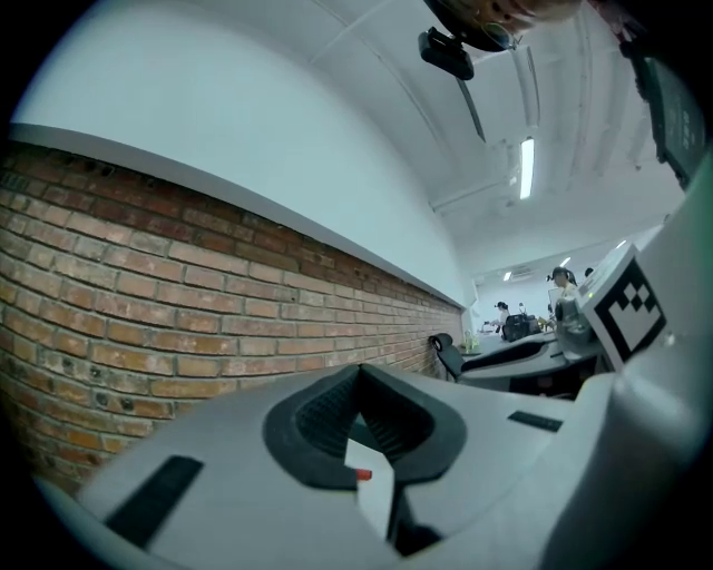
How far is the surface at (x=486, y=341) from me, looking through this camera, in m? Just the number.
2.45
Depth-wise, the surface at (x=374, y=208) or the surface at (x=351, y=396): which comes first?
surface at (x=351, y=396)
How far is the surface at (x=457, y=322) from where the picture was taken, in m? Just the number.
2.69
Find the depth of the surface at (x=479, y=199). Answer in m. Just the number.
2.49
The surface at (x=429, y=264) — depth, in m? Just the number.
1.43
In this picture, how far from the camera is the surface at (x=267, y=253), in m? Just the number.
0.52
